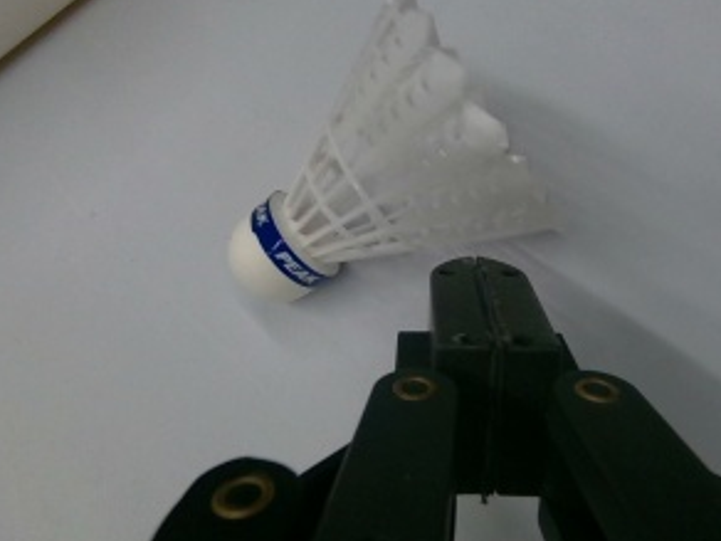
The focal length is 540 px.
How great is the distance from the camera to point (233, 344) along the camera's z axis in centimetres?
15.3

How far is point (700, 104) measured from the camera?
0.430 feet

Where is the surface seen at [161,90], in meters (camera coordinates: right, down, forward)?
(-0.077, -0.071, 0.217)

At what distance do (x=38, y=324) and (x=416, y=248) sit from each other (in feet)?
0.438

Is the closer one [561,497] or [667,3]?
[561,497]

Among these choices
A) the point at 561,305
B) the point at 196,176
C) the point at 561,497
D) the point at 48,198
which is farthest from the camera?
the point at 48,198

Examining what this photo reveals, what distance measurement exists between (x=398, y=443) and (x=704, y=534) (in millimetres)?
32

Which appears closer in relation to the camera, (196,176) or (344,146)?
(344,146)

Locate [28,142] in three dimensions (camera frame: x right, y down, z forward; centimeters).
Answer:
(-13.5, -5.3, 23.4)

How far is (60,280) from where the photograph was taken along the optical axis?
19.1 centimetres

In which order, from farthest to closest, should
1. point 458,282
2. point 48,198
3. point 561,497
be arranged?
point 48,198 > point 458,282 > point 561,497

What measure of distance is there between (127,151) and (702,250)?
7.60 inches

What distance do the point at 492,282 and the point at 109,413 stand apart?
11.9cm

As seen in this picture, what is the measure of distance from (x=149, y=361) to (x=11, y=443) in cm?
4.7

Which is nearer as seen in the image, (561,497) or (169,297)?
(561,497)

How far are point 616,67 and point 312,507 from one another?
14.3 cm

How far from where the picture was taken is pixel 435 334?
8.2 cm

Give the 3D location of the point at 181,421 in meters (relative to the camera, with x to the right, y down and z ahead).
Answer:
(-0.047, 0.040, 0.149)

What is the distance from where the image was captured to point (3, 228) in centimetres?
21.4

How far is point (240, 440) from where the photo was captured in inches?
5.51

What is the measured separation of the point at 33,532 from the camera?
5.96 inches

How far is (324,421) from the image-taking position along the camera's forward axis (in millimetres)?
133

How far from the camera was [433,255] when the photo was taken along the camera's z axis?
139 millimetres
